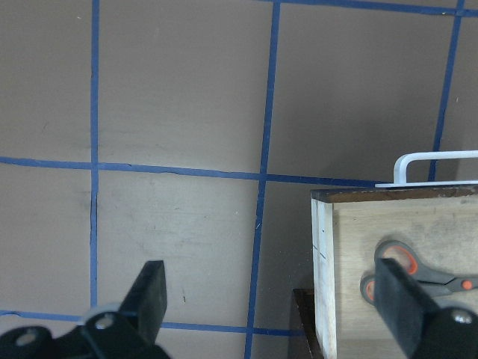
How should I move — left/right, up/down — so the gripper aims at the scissors in mm? Answer in a sentence. Pointing the fingers straight at the scissors calls for a shift of 204 millimeters to the right and 127 millimeters down.
Along the direction of approach, how far does the scissors lie ahead of the tips in mm? Answer in a sentence. The scissors lies ahead of the gripper tips, along the gripper axis, by 219 millimeters.
